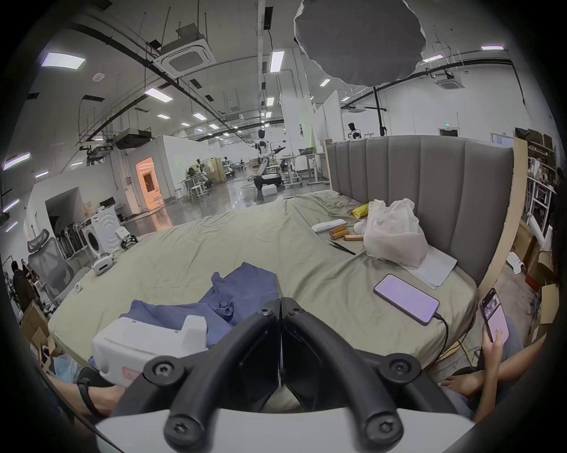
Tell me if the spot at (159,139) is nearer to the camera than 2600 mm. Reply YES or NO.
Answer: NO
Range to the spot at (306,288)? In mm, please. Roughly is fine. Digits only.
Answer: 411
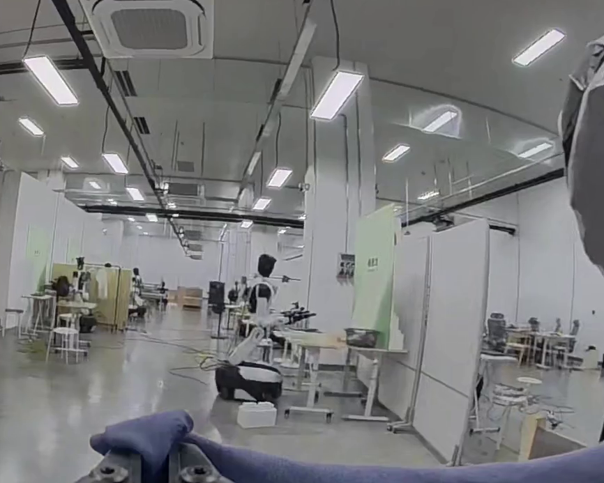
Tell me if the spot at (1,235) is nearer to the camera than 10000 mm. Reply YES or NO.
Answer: YES
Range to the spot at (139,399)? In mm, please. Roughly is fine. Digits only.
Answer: 3450
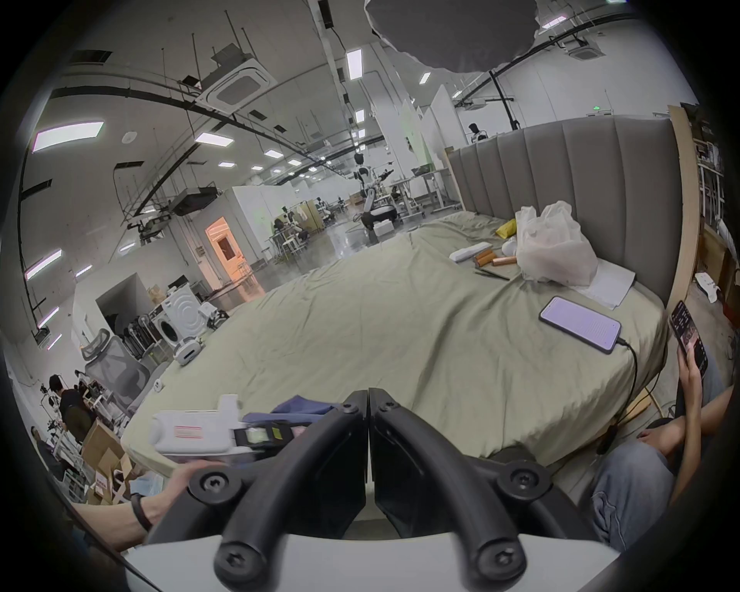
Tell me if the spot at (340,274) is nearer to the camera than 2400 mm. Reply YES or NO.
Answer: YES
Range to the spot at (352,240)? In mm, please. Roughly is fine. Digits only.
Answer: 4332
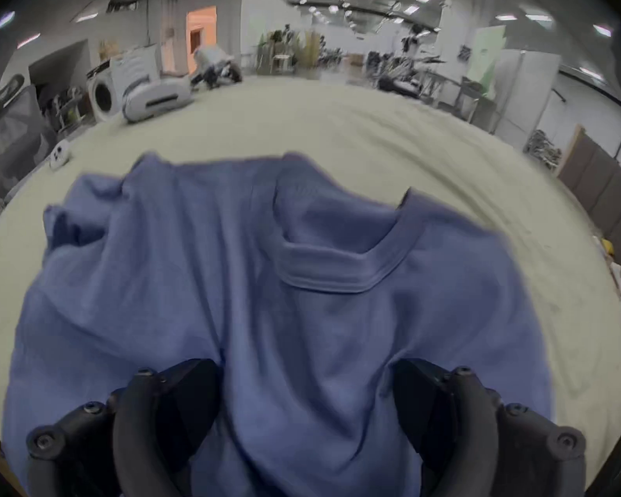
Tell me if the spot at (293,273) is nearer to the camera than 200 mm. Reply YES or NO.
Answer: YES
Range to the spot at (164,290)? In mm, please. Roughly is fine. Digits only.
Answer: 132
